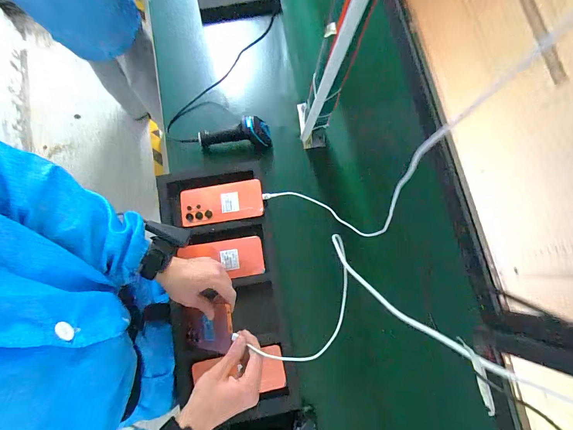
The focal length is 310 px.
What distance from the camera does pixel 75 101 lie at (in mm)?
1555

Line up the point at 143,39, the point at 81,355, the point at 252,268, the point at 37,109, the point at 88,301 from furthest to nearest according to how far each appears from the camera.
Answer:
1. the point at 37,109
2. the point at 143,39
3. the point at 252,268
4. the point at 88,301
5. the point at 81,355

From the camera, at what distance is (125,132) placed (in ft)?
5.240

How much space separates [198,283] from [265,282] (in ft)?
0.589

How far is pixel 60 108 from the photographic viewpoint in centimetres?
155.6

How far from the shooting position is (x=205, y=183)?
2.162ft

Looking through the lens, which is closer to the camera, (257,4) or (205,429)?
(205,429)

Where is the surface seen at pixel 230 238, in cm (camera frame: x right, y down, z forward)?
(-11.7, 5.0, 64.2)

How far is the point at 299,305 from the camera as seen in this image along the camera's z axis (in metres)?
0.612

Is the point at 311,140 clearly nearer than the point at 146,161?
Yes

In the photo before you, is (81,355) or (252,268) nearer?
(81,355)

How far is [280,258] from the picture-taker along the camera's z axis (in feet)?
2.101

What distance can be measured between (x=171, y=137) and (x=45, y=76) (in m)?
1.334

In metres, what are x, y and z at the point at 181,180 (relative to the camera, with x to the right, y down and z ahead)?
(-0.227, -0.075, 0.659)

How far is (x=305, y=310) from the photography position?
60.7cm

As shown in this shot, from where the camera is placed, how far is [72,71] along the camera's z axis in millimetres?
1559

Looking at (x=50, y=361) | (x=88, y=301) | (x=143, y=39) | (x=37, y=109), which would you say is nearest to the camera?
(x=50, y=361)

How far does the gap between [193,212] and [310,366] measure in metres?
0.396

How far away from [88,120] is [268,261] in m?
1.465

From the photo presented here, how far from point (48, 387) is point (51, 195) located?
22.3cm

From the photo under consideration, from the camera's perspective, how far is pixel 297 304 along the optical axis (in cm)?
61.3

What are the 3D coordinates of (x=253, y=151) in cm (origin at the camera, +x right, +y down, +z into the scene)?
(-8.1, -15.3, 73.9)

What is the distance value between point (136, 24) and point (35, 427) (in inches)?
45.25
